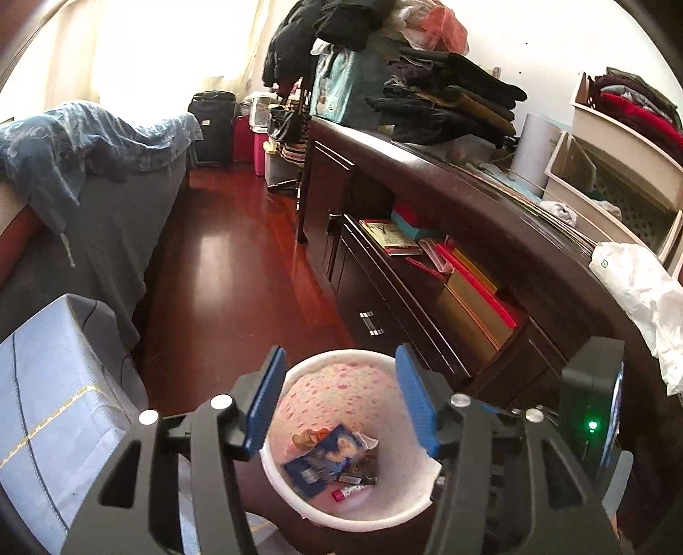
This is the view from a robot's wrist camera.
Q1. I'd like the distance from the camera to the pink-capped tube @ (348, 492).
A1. 0.357 m, roughly.

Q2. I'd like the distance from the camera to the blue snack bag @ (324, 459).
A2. 0.361 m, roughly.

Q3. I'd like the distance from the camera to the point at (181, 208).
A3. 1.391 m, roughly.

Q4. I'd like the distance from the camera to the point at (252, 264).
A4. 1.126 m, roughly.

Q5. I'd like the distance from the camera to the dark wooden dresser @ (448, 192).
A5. 0.402 m, roughly.

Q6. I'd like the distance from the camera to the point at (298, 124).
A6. 1.289 m, roughly.

